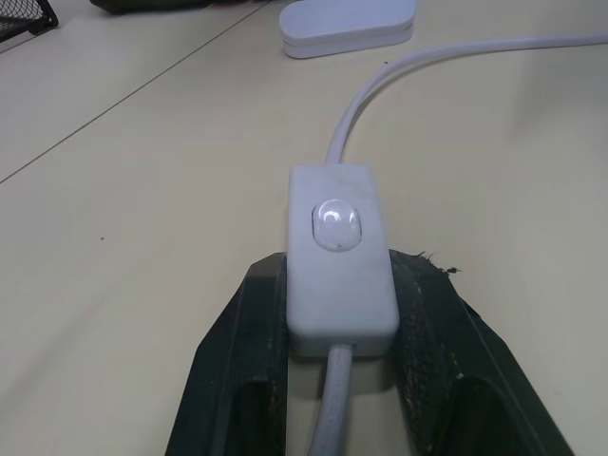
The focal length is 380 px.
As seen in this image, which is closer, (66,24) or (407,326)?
(407,326)

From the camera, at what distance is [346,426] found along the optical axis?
77mm

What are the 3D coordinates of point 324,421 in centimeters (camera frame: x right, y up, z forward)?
(0.4, -4.1, 7.9)

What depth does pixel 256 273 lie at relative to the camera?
8.5 cm

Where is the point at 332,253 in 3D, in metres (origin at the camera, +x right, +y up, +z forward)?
(0.007, -0.006, 0.088)

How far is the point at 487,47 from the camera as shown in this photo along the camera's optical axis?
179mm

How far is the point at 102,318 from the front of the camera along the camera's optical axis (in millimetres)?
111

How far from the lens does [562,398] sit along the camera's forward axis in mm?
78

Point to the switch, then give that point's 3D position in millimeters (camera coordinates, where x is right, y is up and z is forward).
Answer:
(338, 256), at (8, -6, 87)

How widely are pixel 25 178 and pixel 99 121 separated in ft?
0.152

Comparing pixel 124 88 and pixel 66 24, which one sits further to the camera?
pixel 66 24

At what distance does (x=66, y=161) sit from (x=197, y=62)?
98mm

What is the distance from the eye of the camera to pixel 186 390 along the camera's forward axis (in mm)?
63

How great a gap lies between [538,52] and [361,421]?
0.186m

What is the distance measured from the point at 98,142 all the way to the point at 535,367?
0.196 m

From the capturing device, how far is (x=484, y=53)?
18.1cm

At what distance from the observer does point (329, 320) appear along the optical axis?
0.258 ft

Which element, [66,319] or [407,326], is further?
[66,319]
